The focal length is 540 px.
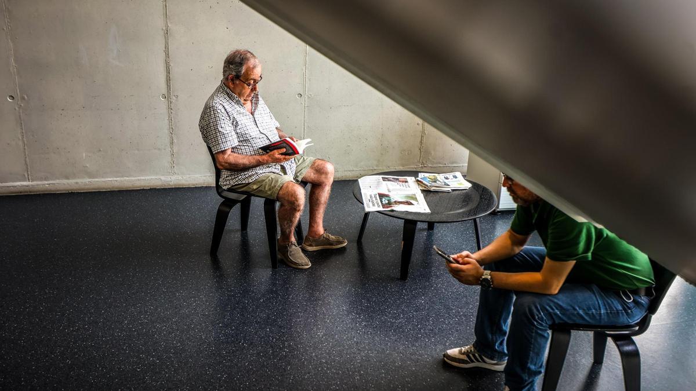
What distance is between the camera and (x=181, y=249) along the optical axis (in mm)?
3449

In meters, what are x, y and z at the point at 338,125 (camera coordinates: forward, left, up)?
(4.84, 0.09, 0.62)

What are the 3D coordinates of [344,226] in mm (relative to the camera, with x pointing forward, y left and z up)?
(3951, 23, -223)

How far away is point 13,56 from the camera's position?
390 cm

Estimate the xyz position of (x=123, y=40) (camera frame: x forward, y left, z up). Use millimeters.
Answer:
(4105, 1690, 1172)

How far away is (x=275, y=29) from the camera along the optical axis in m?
4.43

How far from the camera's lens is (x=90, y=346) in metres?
2.42

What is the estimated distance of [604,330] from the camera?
6.26ft

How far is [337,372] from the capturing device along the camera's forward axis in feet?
7.57

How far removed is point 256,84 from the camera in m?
3.23

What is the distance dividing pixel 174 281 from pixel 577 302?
2119mm

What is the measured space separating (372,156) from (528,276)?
3200mm

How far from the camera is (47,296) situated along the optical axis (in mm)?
2818

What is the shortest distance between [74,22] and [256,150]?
1.90 m

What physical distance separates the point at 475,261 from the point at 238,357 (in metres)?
1.11

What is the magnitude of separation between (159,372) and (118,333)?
40 cm

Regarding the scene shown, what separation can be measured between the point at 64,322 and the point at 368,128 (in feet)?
10.00

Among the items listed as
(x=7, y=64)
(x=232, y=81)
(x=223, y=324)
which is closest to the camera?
(x=223, y=324)

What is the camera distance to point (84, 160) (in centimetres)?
429

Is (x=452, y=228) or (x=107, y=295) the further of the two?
(x=452, y=228)

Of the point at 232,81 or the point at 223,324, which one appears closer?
the point at 223,324

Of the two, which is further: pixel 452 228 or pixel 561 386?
pixel 452 228

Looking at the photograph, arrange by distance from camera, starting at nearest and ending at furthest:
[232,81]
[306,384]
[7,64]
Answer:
[306,384], [232,81], [7,64]
